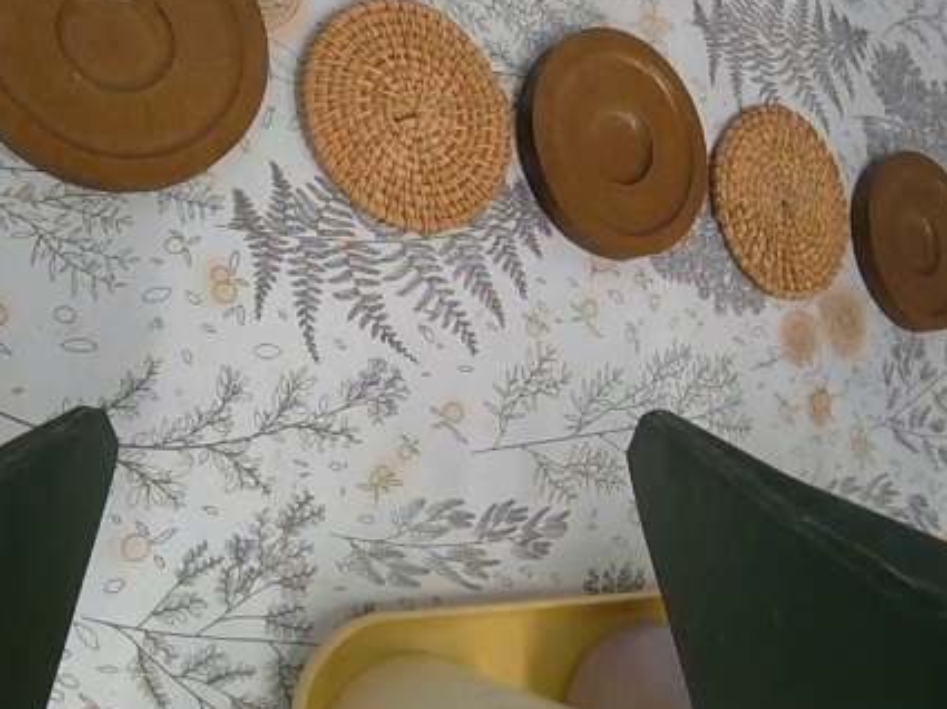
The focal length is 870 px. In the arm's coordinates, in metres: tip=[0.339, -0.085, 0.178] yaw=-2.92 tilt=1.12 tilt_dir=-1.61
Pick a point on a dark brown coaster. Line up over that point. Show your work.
Dark brown coaster: pixel (105, 39)
Where the gripper would land: (141, 451)
Error right in the picture: about -0.023 m
Error up in the picture: about 0.140 m
Picture right, in the arm's axes = (cos(yaw), sin(yaw)) = (cos(-2.92), sin(-2.92)) = (-0.976, -0.220)
Picture up, in the arm's axes = (-sin(yaw), cos(yaw)) = (0.220, -0.976)
Move = error right * picture right + error up * picture up = -0.023 * (-0.976, -0.220) + 0.140 * (0.220, -0.976) = (0.053, -0.132) m
Goal = tip + move = (0.339, -0.085) + (0.053, -0.132) = (0.392, -0.217) m
Distance to move = sqrt(0.053^2 + (-0.132)^2) = 0.142 m
Lined up before moving (within 0.02 m)? 0.142 >= 0.02, so no
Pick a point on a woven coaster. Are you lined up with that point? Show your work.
Woven coaster: pixel (402, 101)
Where the gripper would land: (141, 451)
Error right in the picture: about 0.095 m
Error up in the picture: about 0.143 m
Picture right, in the arm's axes = (cos(yaw), sin(yaw)) = (cos(-2.92), sin(-2.92)) = (-0.976, -0.220)
Picture up, in the arm's axes = (-sin(yaw), cos(yaw)) = (0.220, -0.976)
Move = error right * picture right + error up * picture up = 0.095 * (-0.976, -0.220) + 0.143 * (0.220, -0.976) = (-0.061, -0.160) m
Goal = tip + move = (0.339, -0.085) + (-0.061, -0.160) = (0.278, -0.245) m
Distance to move = sqrt((-0.061)^2 + (-0.160)^2) = 0.171 m
Lined up (within 0.02 m)? 0.171 >= 0.02, so no
